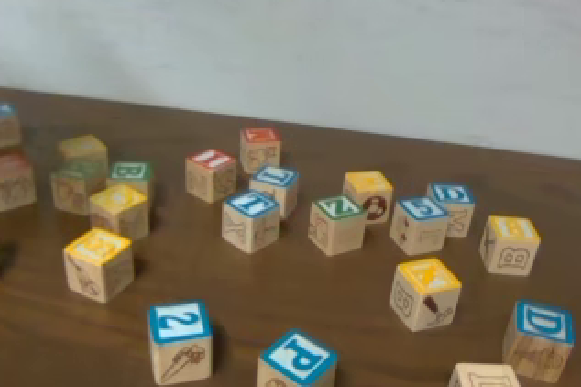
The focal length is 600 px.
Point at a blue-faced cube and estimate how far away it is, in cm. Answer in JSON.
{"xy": [539, 334], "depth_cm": 32.5}
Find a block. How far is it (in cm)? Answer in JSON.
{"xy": [299, 362], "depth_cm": 29.3}
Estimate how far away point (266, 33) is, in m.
0.58
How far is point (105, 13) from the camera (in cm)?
59.8
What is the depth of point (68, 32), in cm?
61.3
